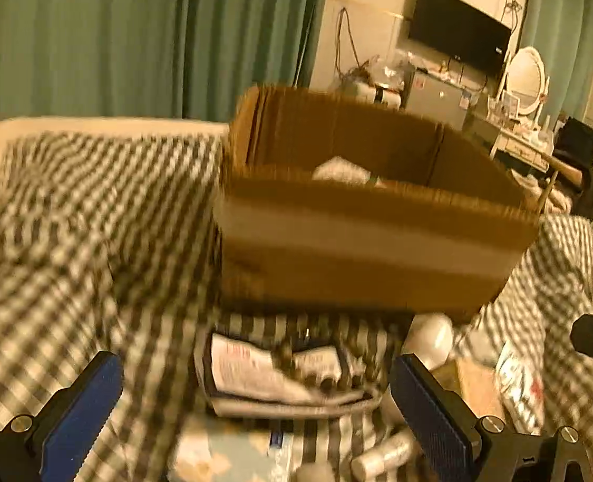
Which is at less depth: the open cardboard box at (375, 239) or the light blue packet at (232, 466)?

The light blue packet is closer to the camera.

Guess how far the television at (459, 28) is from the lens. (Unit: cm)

The camera is 158.2 centimeters from the television at (459, 28).

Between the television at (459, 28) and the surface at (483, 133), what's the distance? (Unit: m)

Somewhere around 0.711 meters.

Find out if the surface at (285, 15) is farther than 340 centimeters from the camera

Nope

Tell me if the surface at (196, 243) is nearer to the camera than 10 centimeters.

Nope

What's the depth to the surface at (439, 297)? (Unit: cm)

About 26.1 centimeters from the camera.

